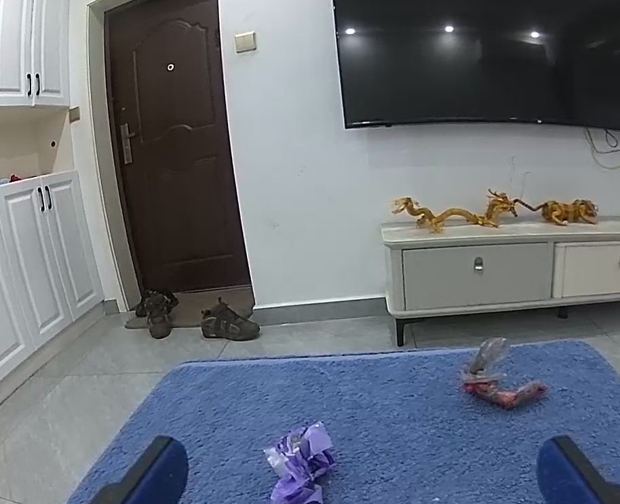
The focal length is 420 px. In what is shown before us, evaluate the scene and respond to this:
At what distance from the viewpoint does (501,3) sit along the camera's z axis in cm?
135.5

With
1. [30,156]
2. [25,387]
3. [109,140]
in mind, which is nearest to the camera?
[25,387]

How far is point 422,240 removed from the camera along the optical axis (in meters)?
1.408

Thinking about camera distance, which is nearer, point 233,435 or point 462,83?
point 233,435

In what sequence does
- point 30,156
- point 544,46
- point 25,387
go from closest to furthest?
point 544,46 < point 25,387 < point 30,156

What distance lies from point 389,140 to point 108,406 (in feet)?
4.924

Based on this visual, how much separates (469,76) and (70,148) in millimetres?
2229

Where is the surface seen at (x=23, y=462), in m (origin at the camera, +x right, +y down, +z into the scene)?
(-1.036, 0.662, 1.063)

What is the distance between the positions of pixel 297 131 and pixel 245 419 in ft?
4.631

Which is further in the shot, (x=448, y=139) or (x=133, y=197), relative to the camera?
(x=133, y=197)

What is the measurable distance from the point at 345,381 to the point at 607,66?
1.784 m

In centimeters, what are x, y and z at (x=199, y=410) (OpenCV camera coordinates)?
(-13.6, 18.2, 45.7)

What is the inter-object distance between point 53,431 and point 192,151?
66.80 inches

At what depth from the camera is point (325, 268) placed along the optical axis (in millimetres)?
1797

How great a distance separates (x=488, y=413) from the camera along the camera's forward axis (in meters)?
0.376

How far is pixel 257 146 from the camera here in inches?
67.39

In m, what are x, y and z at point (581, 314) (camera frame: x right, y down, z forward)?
(1.159, 0.235, 1.501)

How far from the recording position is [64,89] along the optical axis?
2095mm

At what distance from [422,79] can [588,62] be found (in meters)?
0.747

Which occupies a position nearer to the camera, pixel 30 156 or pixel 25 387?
pixel 25 387

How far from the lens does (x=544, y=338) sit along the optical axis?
4.518 ft

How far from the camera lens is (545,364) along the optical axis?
44.1 cm

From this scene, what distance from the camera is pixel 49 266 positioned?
1.964m
